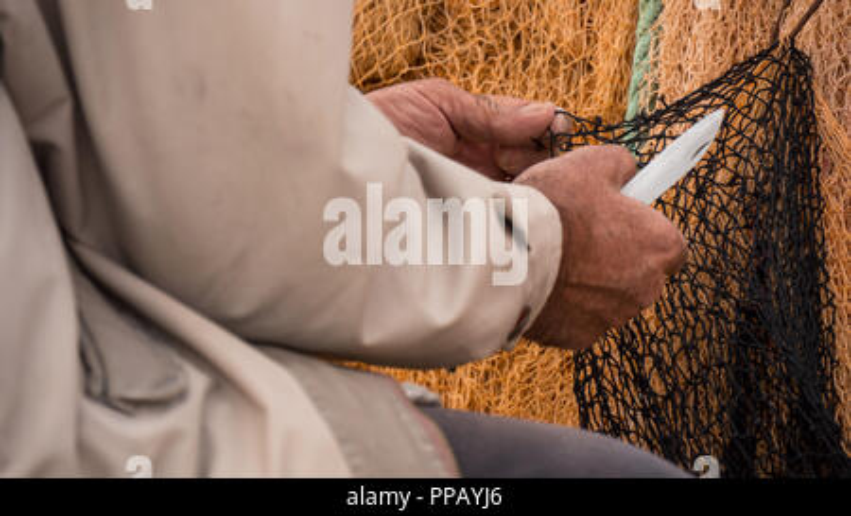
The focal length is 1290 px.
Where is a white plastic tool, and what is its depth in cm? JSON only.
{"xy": [674, 159], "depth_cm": 69.2}
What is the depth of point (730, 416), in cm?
80.7
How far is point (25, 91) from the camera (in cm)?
46.7
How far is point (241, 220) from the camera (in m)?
0.486
